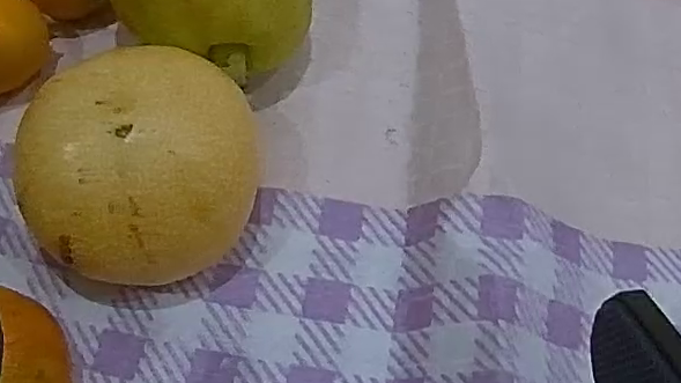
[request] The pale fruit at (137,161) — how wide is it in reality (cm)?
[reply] Roughly 6.2 cm
